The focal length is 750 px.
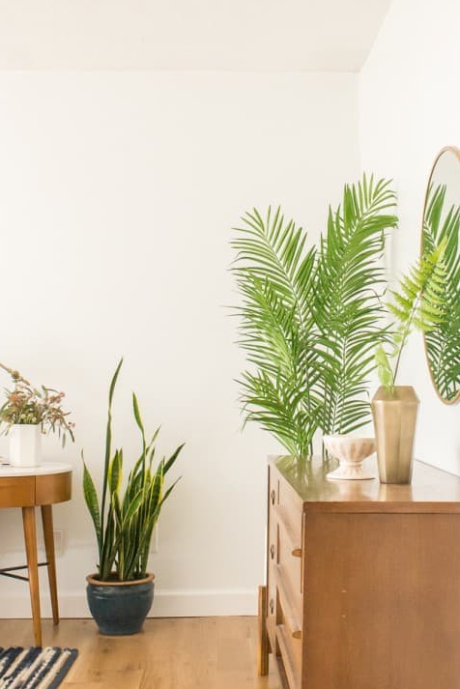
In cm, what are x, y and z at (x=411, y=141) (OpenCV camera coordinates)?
(70, -78, 289)

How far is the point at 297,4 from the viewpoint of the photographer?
3.36m

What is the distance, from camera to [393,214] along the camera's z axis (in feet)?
10.5

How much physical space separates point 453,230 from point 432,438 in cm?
73

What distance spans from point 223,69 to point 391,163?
48.8 inches

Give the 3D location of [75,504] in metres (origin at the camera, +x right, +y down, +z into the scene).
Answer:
(-0.78, 0.82, 3.80)

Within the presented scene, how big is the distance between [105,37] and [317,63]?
3.50 ft

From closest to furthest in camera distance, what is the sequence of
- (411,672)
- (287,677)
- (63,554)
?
1. (411,672)
2. (287,677)
3. (63,554)

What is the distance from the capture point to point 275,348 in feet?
10.0

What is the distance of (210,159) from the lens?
3.96 meters

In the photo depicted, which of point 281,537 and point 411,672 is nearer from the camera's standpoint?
point 411,672

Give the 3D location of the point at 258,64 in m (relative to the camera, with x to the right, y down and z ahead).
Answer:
(0.15, -1.43, 3.92)

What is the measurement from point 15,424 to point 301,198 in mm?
1827

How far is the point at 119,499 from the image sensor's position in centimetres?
367

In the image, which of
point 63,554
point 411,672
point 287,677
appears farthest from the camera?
point 63,554

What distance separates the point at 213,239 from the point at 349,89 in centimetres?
109

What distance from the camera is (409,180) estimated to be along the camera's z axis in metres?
2.92

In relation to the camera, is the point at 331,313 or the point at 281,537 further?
the point at 331,313

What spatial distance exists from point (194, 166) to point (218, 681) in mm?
2498

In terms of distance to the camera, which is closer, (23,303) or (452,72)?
(452,72)

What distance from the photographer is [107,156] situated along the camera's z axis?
3.96 metres

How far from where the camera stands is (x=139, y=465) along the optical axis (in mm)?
3664

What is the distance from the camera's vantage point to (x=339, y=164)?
3.96 metres
